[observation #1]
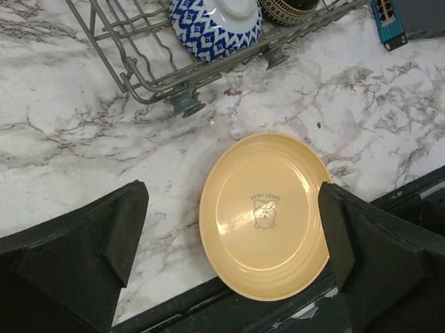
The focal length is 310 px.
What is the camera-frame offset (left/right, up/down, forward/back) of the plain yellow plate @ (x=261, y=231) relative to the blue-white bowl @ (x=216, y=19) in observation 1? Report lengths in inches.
2.0in to the right / 9.6in down / 2.2in forward
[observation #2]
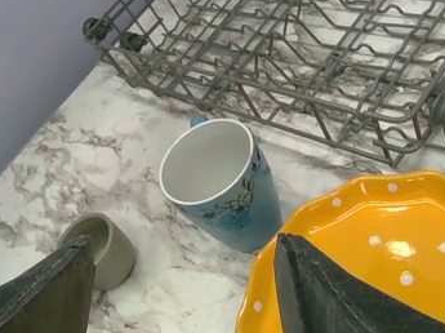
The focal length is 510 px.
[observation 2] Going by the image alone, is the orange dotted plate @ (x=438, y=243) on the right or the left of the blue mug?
Right
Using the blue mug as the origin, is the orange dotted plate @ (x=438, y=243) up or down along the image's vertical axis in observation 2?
Down
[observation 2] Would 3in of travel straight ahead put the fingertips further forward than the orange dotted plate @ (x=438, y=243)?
No
